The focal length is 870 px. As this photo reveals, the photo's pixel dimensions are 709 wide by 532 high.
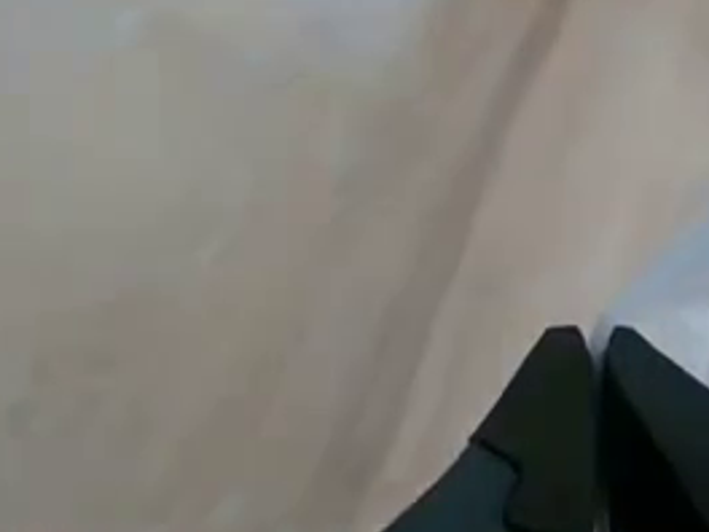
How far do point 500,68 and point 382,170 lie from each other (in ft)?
0.174

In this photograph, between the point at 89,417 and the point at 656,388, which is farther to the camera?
the point at 89,417

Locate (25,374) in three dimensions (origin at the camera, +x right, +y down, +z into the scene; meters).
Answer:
(-0.049, 0.016, 0.145)

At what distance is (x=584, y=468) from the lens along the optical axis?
0.224 ft

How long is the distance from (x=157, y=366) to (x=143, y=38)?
2.40 inches

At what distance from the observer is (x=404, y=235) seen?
191 millimetres

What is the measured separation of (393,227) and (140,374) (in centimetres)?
6.3

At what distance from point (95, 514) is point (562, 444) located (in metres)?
0.095

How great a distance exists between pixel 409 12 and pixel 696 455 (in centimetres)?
16.1

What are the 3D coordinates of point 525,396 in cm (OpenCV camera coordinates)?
(1.7, 1.3, 8.4)

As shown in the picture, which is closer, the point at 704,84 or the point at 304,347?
the point at 304,347

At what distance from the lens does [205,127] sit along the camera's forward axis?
172 mm

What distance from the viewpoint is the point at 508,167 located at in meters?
0.215

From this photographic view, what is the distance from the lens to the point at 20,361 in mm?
144

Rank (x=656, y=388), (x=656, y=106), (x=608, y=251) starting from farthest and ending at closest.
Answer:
(x=656, y=106) → (x=608, y=251) → (x=656, y=388)

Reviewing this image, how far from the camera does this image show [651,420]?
0.250 feet

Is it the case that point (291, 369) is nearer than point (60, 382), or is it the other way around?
point (60, 382)

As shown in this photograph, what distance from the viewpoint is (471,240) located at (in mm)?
202

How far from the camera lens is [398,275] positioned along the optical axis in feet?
0.618

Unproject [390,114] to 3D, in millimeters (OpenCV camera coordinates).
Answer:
(9, -34, 198)

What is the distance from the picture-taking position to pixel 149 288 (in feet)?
0.519

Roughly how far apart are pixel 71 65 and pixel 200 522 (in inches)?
3.21

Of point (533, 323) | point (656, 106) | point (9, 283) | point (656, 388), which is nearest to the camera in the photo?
point (656, 388)
